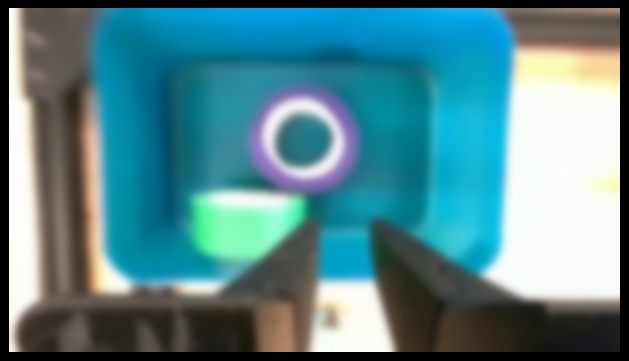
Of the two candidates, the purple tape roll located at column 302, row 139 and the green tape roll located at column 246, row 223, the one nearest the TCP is the green tape roll.
